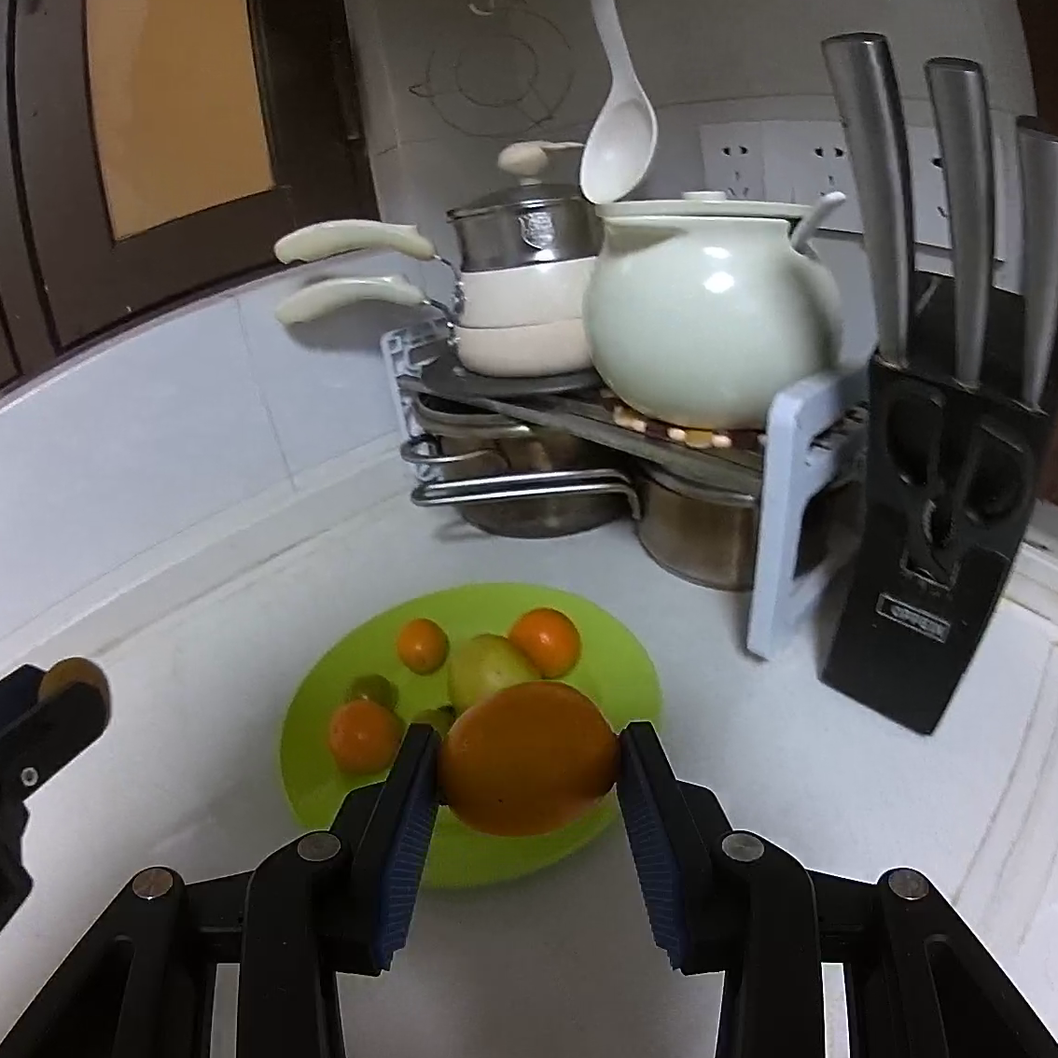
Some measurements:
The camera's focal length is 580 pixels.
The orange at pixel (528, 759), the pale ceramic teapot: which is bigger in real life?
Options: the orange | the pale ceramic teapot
the pale ceramic teapot
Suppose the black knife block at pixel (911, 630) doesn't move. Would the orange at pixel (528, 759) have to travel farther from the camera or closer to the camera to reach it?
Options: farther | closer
farther
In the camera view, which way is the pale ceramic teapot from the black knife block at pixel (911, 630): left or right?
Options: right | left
left
